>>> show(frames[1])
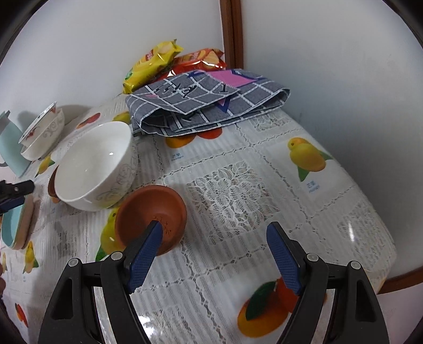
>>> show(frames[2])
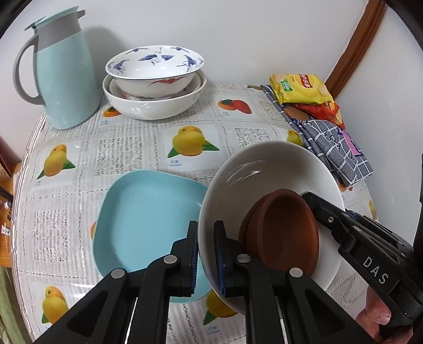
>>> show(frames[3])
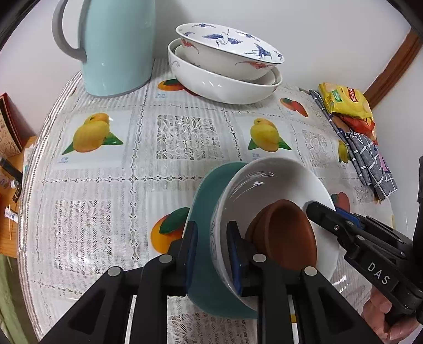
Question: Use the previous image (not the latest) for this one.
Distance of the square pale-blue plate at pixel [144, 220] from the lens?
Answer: 185 millimetres

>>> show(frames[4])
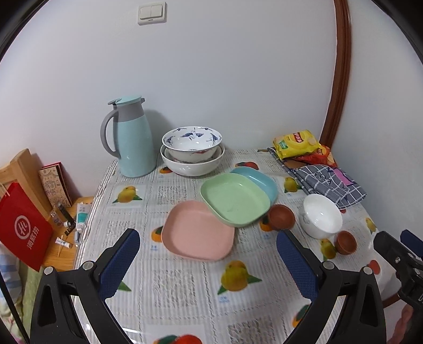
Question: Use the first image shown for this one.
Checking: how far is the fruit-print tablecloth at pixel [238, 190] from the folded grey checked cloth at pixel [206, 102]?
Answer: 145 millimetres

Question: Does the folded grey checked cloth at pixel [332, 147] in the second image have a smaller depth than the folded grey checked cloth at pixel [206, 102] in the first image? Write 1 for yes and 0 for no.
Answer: 0

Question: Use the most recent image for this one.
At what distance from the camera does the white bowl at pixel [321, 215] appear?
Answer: 349 millimetres

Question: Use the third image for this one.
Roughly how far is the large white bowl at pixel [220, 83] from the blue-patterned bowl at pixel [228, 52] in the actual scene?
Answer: 42 millimetres

